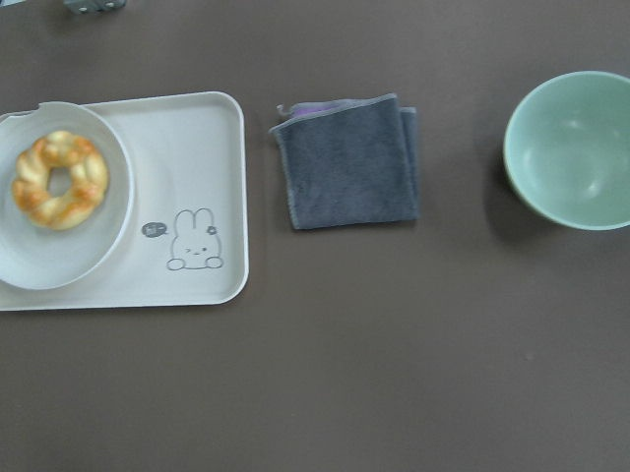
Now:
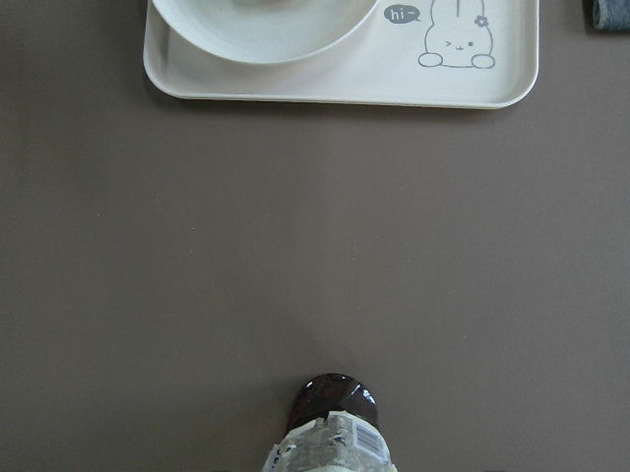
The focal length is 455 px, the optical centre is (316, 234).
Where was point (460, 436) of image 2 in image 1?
out of view
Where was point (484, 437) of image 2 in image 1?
out of view
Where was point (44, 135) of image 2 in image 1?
out of view
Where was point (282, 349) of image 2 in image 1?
out of view
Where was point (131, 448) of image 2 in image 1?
out of view
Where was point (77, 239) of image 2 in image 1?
out of view
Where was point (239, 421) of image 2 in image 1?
out of view
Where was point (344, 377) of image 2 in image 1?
out of view
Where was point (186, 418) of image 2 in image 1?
out of view
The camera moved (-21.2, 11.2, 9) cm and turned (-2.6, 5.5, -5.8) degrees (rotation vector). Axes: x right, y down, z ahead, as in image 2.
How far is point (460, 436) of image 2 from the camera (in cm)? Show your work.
In image 1: out of view, so can't triangulate
Depth by eye ≈ 33.6 cm
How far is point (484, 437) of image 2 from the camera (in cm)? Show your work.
In image 1: out of view, so can't triangulate
Depth by eye ≈ 33.5 cm
